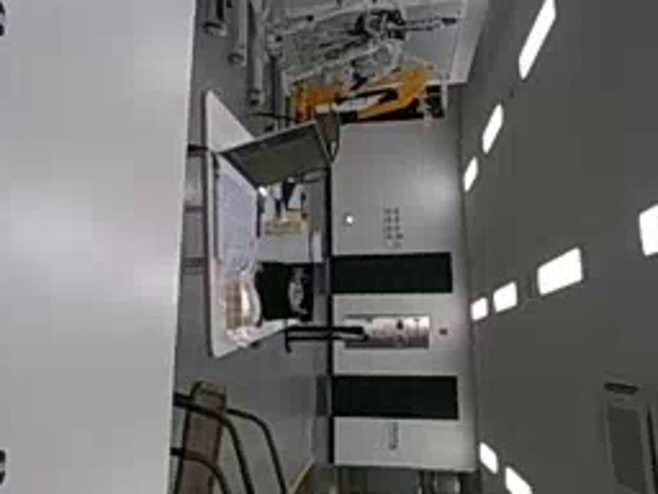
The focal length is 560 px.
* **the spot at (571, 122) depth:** 506.7 centimeters
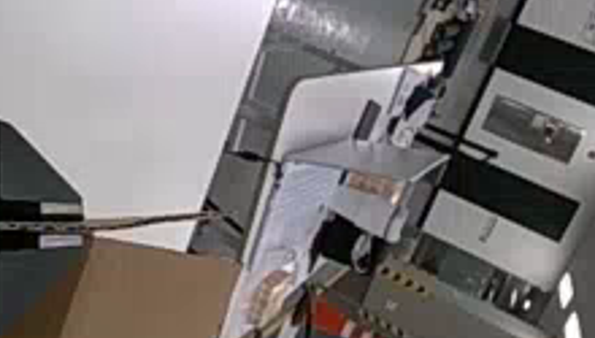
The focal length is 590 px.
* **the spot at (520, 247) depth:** 1019.8 centimeters
